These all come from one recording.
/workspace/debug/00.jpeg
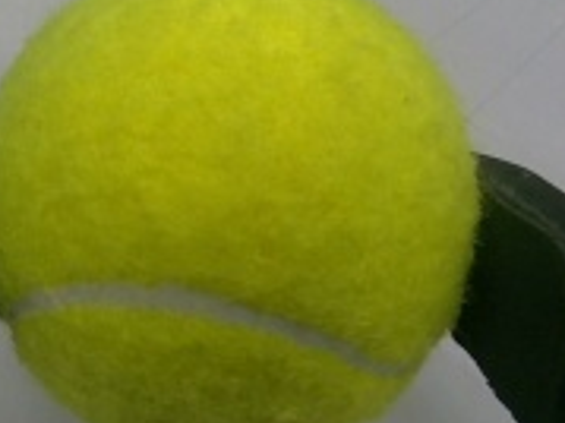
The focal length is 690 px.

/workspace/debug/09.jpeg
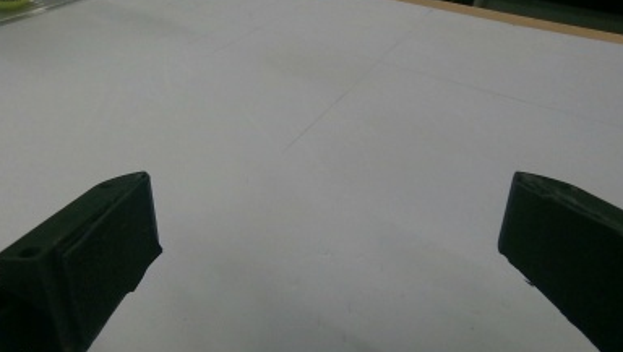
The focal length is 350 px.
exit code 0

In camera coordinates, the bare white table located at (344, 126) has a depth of 21.8cm.
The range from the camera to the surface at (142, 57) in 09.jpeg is 27.5cm.
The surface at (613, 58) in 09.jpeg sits 30.2cm from the camera.
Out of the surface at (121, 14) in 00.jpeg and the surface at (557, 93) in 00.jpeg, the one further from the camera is the surface at (557, 93) in 00.jpeg.
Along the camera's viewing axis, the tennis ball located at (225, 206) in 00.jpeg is 5.8cm out.
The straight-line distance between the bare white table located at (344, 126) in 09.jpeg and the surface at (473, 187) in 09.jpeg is 8.0cm.
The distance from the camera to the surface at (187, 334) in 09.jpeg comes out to 12.3cm.
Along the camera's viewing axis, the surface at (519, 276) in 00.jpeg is 8.7cm out.
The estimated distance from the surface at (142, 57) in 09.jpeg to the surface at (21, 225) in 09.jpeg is 16.9cm.
